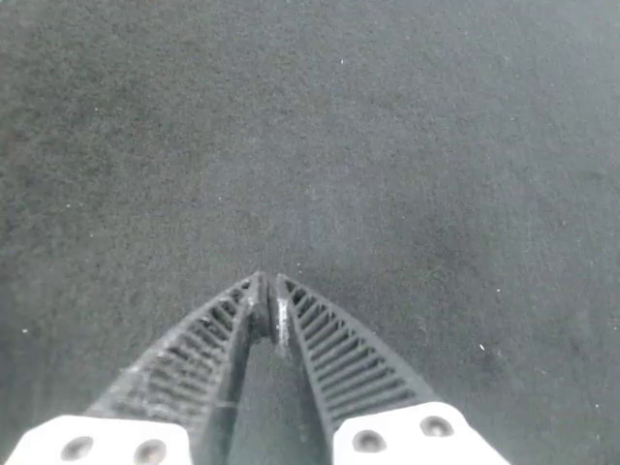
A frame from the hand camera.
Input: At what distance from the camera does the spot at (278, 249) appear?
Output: about 16 centimeters
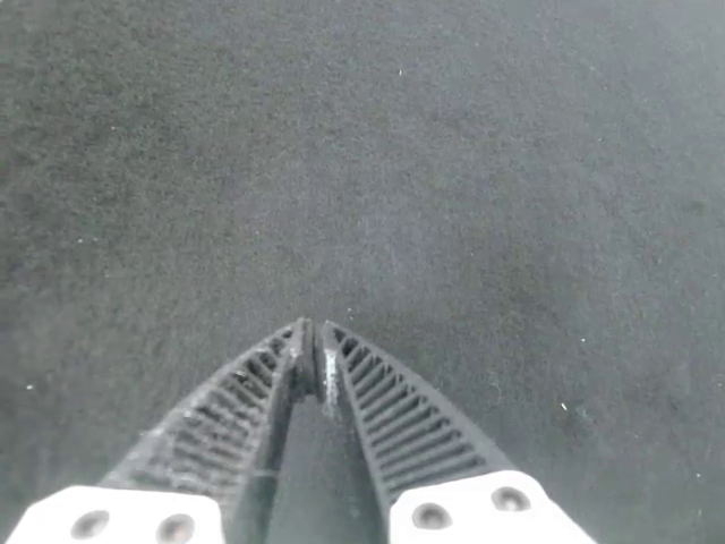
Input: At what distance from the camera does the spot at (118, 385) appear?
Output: about 15 centimeters
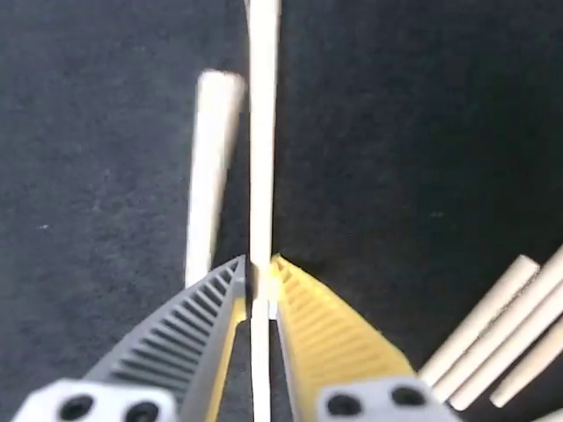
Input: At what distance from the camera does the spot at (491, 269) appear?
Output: about 11 centimeters
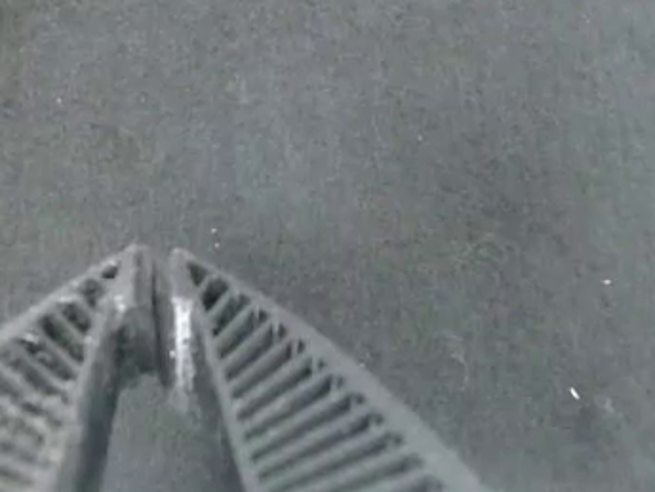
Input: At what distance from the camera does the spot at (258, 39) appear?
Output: about 17 centimeters
